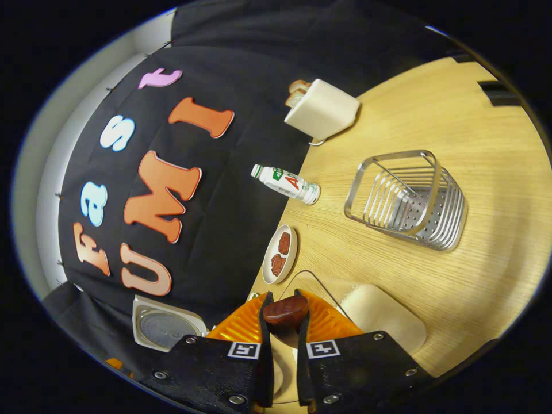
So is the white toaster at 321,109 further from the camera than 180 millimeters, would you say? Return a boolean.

true

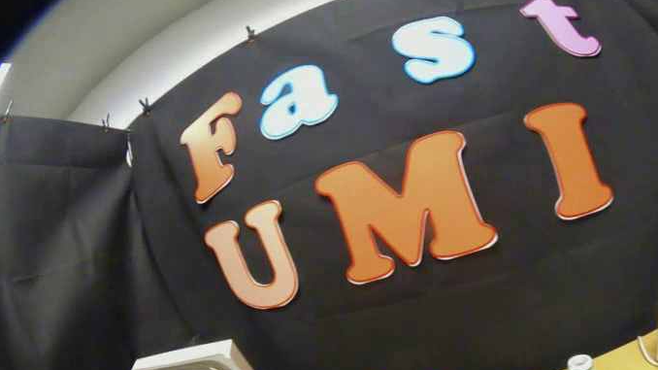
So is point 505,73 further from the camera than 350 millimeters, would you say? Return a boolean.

true

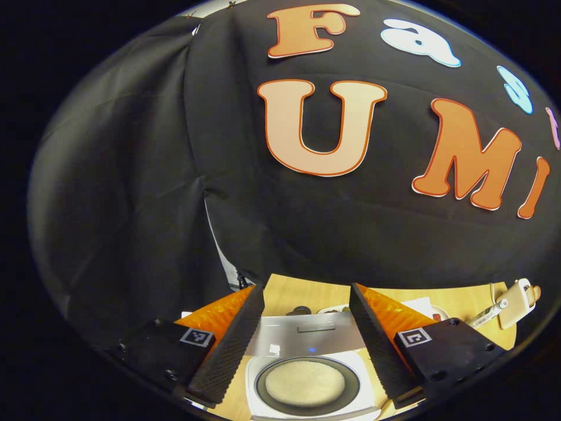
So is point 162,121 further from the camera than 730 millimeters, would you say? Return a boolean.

false

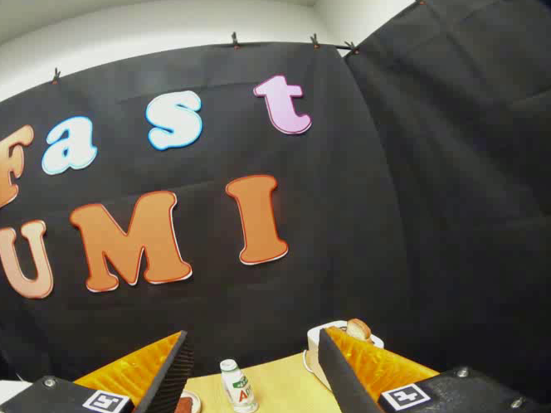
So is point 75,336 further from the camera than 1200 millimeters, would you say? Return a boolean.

false

